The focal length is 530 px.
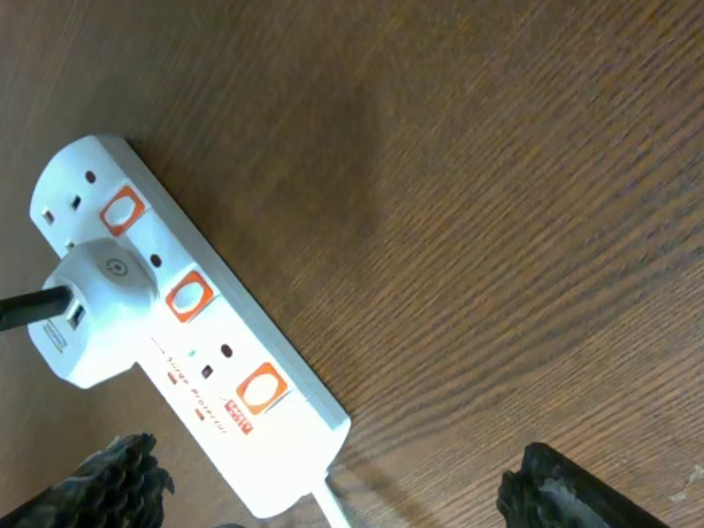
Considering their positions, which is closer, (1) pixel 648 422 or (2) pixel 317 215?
(1) pixel 648 422

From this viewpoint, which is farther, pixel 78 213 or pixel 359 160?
pixel 78 213

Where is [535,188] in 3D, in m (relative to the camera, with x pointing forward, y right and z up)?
(0.191, 0.066, 0.027)

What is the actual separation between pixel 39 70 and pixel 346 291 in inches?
8.81

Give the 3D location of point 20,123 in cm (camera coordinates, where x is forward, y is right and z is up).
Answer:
(31.1, -20.0, 8.5)

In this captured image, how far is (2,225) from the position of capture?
0.337 meters

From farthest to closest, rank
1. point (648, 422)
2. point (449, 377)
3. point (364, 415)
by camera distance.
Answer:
1. point (364, 415)
2. point (449, 377)
3. point (648, 422)

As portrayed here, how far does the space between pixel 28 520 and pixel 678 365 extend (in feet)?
0.636

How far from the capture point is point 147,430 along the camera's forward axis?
31.0 centimetres

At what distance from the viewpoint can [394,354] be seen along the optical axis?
0.228 meters

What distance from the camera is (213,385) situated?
0.242 metres

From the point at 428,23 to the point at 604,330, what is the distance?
0.426 ft

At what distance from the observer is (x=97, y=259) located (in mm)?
222

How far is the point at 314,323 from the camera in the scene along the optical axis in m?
0.243

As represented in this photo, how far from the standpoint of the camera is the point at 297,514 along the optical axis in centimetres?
27.0

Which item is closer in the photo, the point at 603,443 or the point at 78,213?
the point at 603,443

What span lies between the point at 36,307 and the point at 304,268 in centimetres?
11.2

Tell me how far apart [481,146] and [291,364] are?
124 mm

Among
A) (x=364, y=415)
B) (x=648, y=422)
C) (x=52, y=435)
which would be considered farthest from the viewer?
(x=52, y=435)

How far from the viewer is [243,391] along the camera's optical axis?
23.5 cm

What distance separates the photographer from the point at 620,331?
0.187 metres

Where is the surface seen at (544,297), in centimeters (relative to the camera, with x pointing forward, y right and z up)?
(19.6, 7.2, -1.3)

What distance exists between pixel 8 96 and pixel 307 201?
21.6cm
